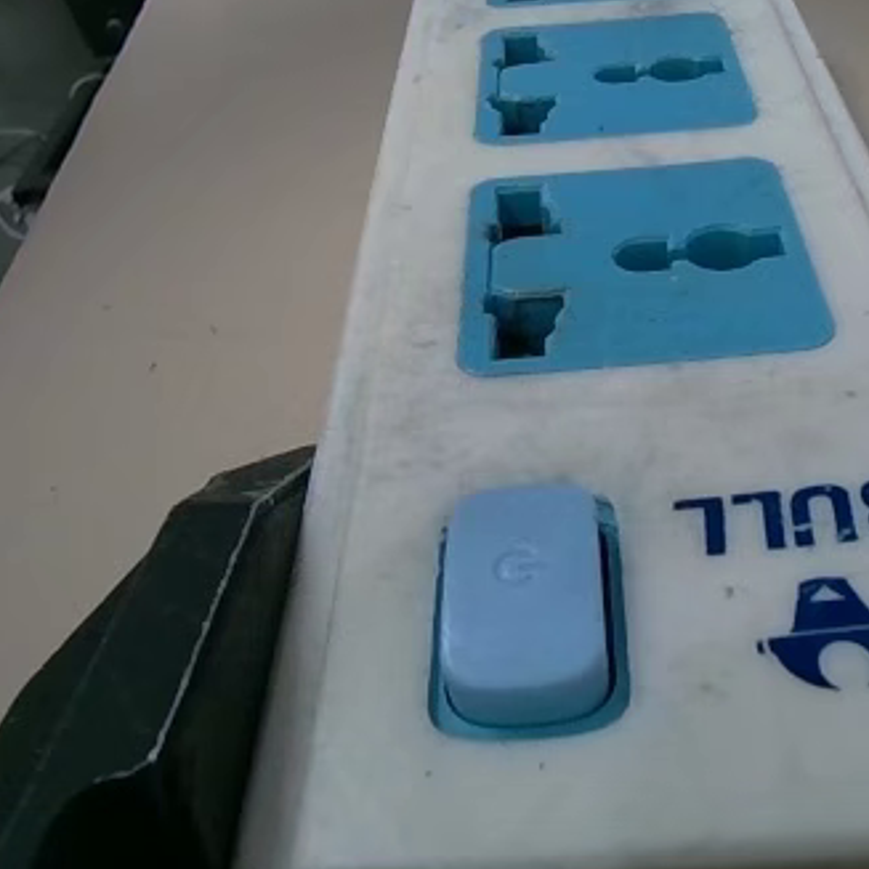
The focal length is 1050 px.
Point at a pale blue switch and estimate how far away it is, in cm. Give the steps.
Position in the image: (524, 639)
Opposite edges: (523, 487), (523, 726)
Size in the image = 726 - 487 = 239 px
Physical size ≈ 1.6 cm
Depth = focal length * physical size / size in the image = 1050 * 1.6 / 239 = 7.0 cm
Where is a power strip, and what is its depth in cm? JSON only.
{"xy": [697, 633], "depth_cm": 6.7}
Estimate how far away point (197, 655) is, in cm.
6.4
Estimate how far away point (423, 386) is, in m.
0.085
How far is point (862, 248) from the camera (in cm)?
9.9
